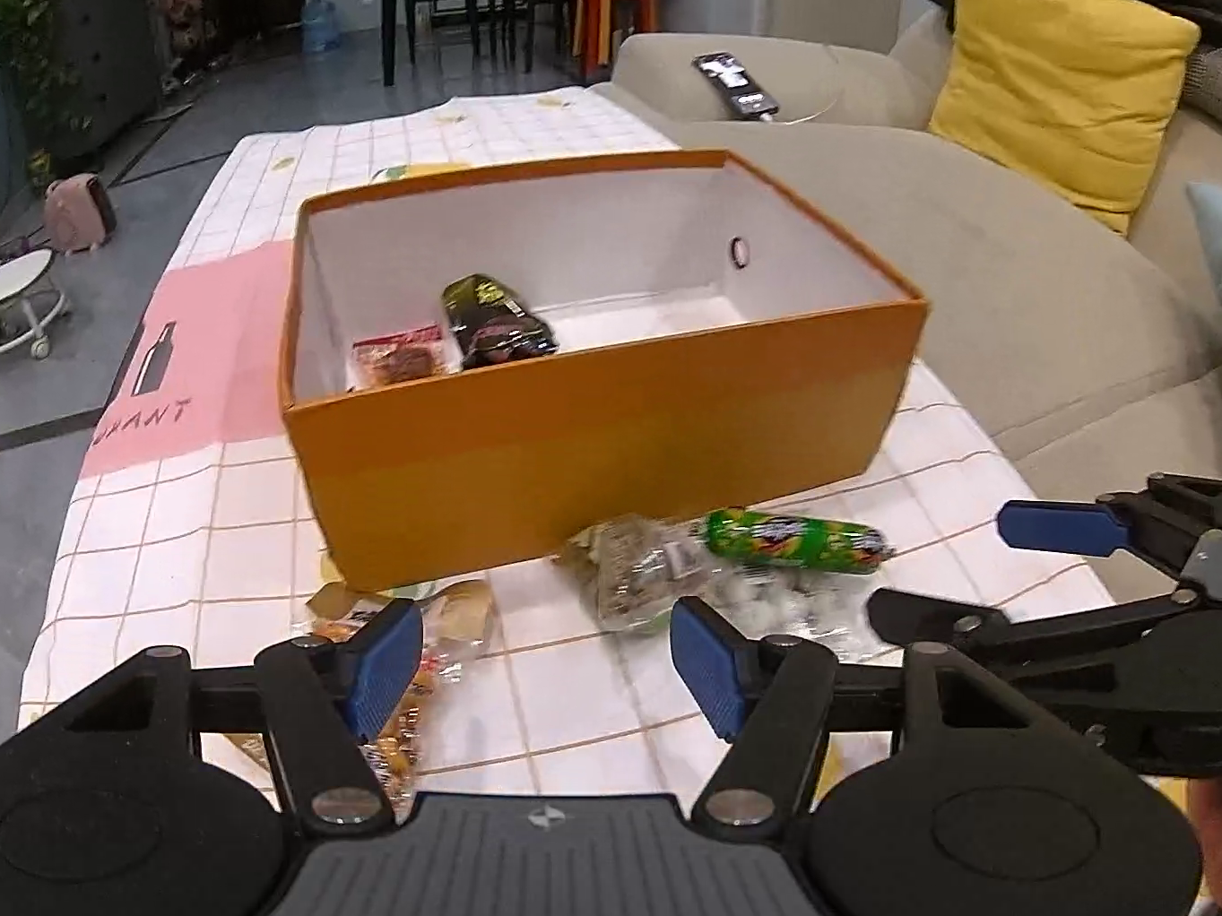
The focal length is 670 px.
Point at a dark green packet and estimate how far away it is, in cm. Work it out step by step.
Pixel: (498, 321)
Edges: (452, 333), (526, 309)
Span in the image = sqrt((526 - 452)^2 + (333 - 309)^2) = 78 px
True span ≈ 5.0 cm
Distance from the camera = focal length * true span / span in the image = 670 * 5.0 / 78 = 42.9 cm
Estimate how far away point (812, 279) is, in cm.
37.3
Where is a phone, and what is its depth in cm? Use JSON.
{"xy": [736, 83], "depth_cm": 91.0}
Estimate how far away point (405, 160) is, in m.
0.742
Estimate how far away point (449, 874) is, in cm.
5.1
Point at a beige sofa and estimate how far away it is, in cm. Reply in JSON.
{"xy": [1036, 285], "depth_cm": 53.2}
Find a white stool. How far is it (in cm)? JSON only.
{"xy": [14, 303], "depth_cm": 111.2}
